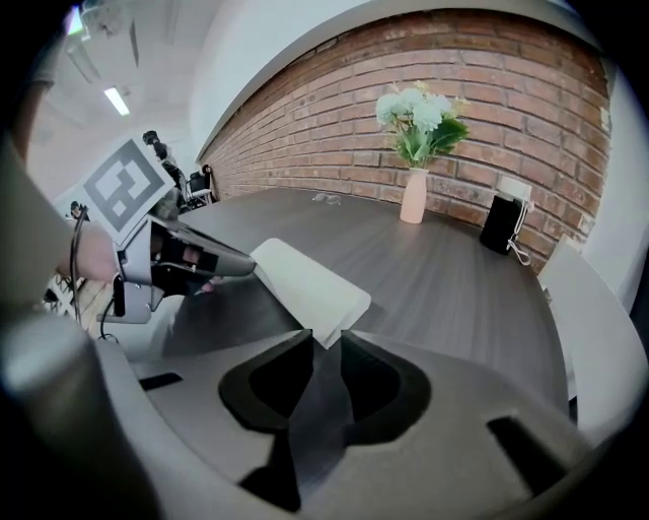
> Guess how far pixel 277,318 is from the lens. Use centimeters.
14.4 cm.
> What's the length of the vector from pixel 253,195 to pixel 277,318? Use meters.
0.803 m.
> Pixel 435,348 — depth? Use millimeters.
107 mm.
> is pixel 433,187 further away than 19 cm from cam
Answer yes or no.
Yes.
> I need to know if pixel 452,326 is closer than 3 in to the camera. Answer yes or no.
No.
